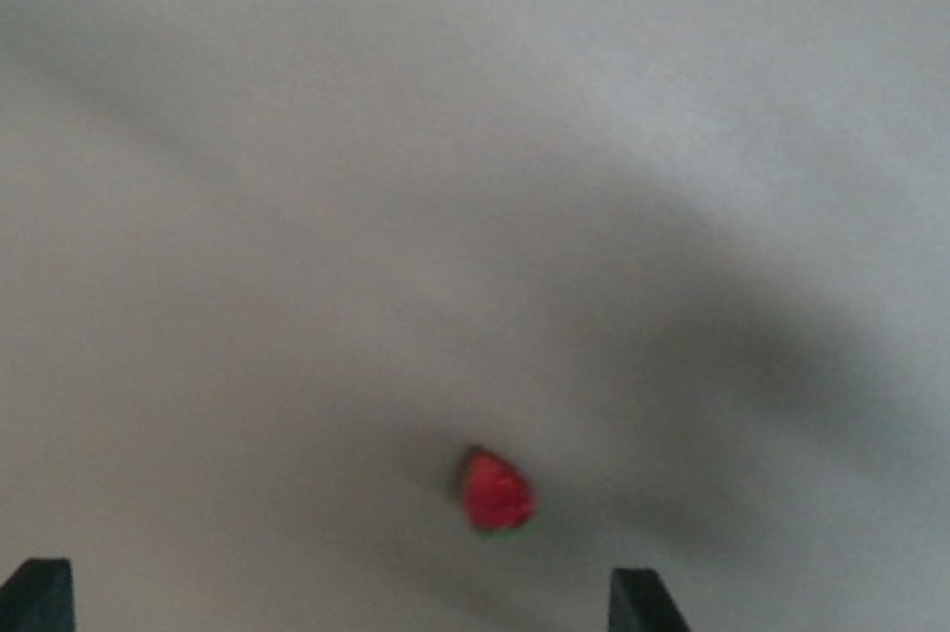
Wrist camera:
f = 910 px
Set the gripper width for the red strawberry: how wide is it? Answer in centimetres. The red strawberry is approximately 3.1 centimeters in width.
Could you estimate how far the red strawberry is from the camera? Answer in centimetres. The red strawberry appears at a camera distance of 39.3 centimeters.
